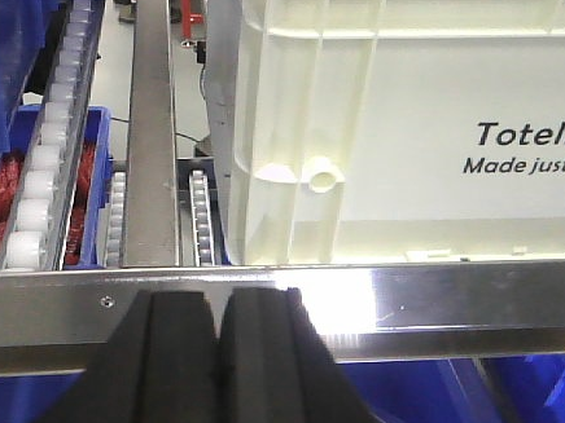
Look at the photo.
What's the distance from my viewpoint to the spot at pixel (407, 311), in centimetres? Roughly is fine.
38

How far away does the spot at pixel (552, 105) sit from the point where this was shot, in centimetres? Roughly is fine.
36

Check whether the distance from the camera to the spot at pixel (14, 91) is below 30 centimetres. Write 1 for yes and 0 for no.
0

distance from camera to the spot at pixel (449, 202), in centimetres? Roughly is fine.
40

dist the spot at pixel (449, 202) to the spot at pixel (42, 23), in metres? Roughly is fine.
0.43

